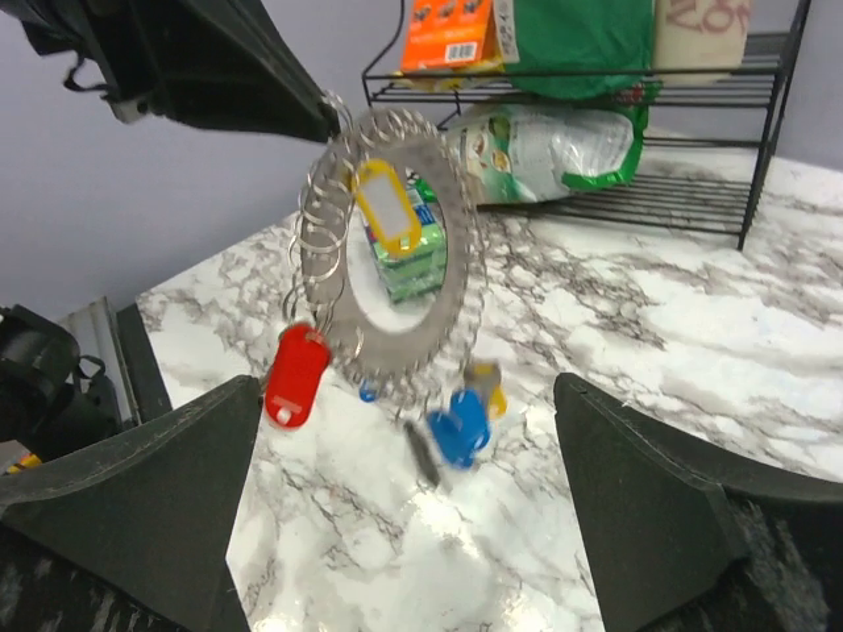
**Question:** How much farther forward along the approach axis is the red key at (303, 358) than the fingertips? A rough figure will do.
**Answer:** 2 inches.

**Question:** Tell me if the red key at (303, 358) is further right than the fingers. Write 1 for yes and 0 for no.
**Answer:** 0

